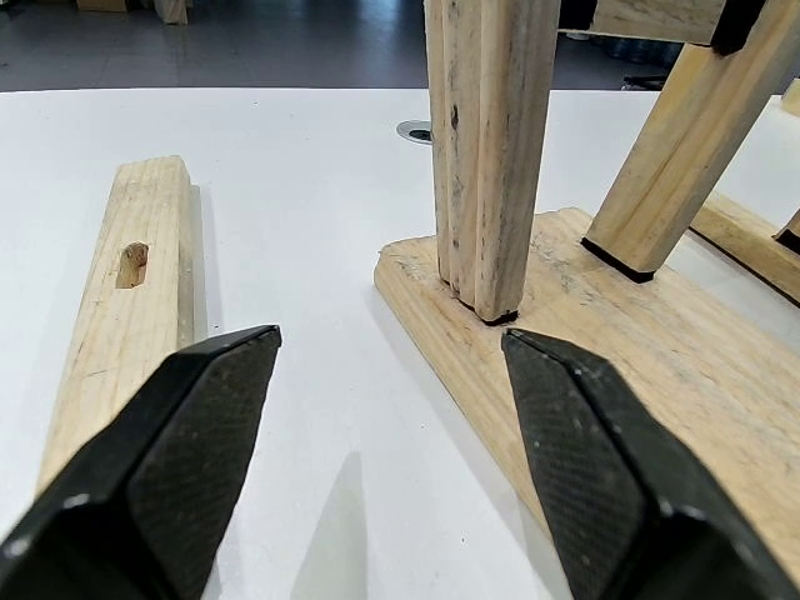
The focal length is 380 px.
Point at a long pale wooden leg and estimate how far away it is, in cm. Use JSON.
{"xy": [715, 94], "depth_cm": 15.0}
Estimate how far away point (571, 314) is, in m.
0.17
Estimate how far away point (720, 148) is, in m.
0.15
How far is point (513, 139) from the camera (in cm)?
11.9
